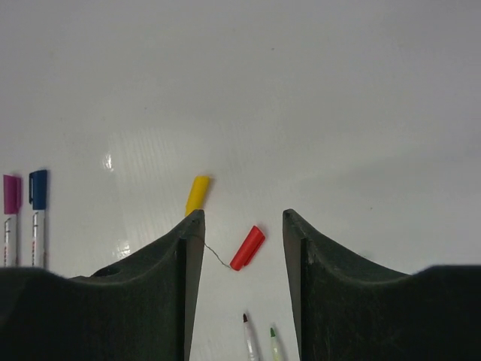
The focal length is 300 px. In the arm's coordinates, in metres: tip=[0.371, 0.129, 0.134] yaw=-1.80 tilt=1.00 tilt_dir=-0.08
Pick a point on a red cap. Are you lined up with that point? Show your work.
Red cap: at (254, 240)
Spot straight below the gripper: (273, 213)
Gap right in the picture ≈ -0.015 m
Gap up in the picture ≈ -0.022 m
Picture right, in the arm's axes = (cos(yaw), sin(yaw)) = (cos(-1.80), sin(-1.80)) = (-0.227, -0.974)
Picture up, in the arm's axes = (-sin(yaw), cos(yaw)) = (0.974, -0.227)
Move = gap right × picture right + gap up × picture up = -0.015 × (-0.227, -0.974) + (-0.022) × (0.974, -0.227) = (-0.018, 0.020) m
Target = tip + move = (0.371, 0.129) + (-0.018, 0.020) = (0.353, 0.149) m
Length of the move = √((-0.018)² + 0.020²) = 0.027 m
Lined up (within 0.02 m)? 0.027 ≥ 0.02, so no
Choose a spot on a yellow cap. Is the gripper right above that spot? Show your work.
Yellow cap: at (201, 182)
Spot straight below the gripper: (273, 213)
Gap right in the picture ≈ -0.063 m
Gap up in the picture ≈ 0.028 m
Picture right, in the arm's axes = (cos(yaw), sin(yaw)) = (cos(-1.80), sin(-1.80)) = (-0.227, -0.974)
Picture up, in the arm's axes = (-sin(yaw), cos(yaw)) = (0.974, -0.227)
Move = gap right × picture right + gap up × picture up = -0.063 × (-0.227, -0.974) + 0.028 × (0.974, -0.227) = (0.042, 0.055) m
Target = tip + move = (0.371, 0.129) + (0.042, 0.055) = (0.413, 0.184) m
Length of the move = √(0.042² + 0.055²) = 0.069 m
Lined up (within 0.02 m)? 0.069 ≥ 0.02, so no
